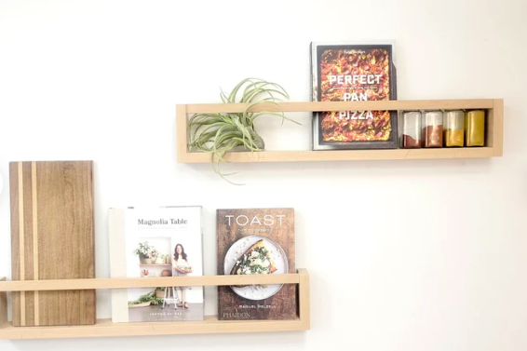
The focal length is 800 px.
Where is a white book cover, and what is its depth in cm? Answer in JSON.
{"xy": [156, 259], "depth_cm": 180.6}
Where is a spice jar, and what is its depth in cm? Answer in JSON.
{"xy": [432, 128], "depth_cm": 177.2}
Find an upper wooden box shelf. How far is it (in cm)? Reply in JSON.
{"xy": [349, 155], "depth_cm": 176.2}
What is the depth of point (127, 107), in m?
1.820
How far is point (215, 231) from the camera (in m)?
1.834
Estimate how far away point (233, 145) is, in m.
1.754
